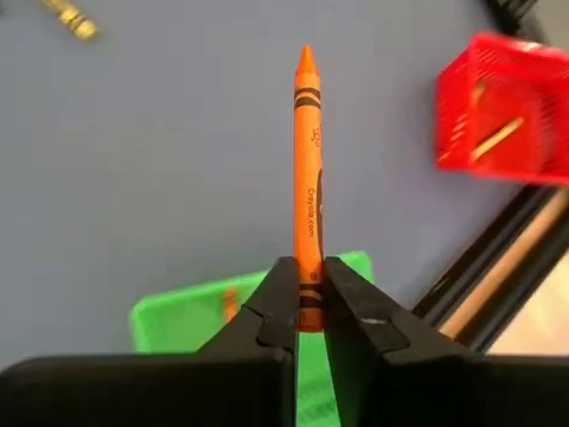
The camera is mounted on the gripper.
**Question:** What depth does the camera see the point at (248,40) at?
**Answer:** Somewhere near 30 cm.

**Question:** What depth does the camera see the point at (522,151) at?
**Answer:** Somewhere near 38 cm.

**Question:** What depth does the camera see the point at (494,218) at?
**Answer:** Somewhere near 38 cm.

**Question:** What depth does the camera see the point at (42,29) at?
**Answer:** Somewhere near 25 cm.

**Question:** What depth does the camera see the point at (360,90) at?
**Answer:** Somewhere near 33 cm.

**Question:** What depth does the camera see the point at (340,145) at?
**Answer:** Somewhere near 32 cm.

